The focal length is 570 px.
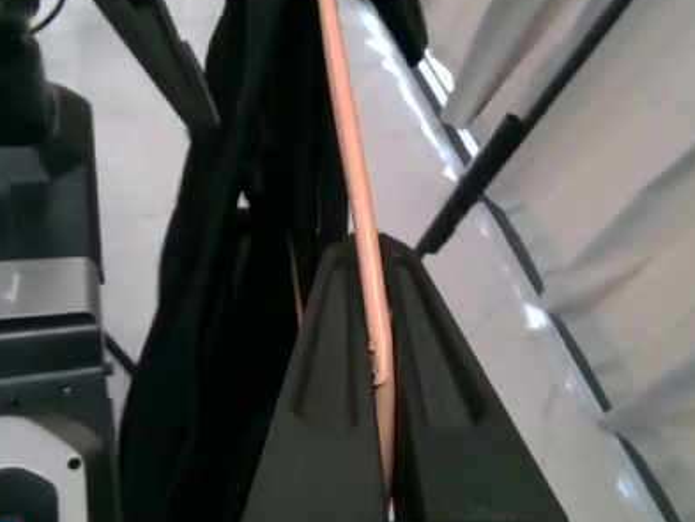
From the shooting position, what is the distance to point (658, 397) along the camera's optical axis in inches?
58.22

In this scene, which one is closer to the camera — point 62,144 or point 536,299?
point 62,144

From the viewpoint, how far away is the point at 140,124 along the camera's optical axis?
1638 millimetres

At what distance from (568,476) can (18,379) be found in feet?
4.55

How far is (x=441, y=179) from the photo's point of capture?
2081mm

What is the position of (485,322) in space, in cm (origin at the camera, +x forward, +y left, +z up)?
(169.2, -39.7, -18.1)

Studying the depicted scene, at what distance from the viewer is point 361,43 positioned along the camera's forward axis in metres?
2.56

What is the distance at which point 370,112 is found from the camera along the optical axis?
219.5 centimetres

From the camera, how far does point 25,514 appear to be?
12.92 inches

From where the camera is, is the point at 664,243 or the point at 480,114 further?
the point at 480,114

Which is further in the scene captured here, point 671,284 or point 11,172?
point 671,284

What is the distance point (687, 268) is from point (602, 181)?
1.134 feet

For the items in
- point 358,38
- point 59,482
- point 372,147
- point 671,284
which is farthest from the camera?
point 358,38

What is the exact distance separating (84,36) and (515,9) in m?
1.43

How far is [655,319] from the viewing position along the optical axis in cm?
155.1

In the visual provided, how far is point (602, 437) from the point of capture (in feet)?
5.14

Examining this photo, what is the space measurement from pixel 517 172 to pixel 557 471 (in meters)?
0.99

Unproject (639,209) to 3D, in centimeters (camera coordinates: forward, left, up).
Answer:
(157.9, -78.2, 13.8)

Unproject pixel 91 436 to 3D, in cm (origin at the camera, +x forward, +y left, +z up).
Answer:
(36.2, 16.8, -11.5)

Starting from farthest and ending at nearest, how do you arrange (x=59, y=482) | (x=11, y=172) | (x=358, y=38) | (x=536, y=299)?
1. (x=358, y=38)
2. (x=536, y=299)
3. (x=11, y=172)
4. (x=59, y=482)

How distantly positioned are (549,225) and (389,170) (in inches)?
21.87

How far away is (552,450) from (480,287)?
1.708ft

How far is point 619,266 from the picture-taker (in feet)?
5.38
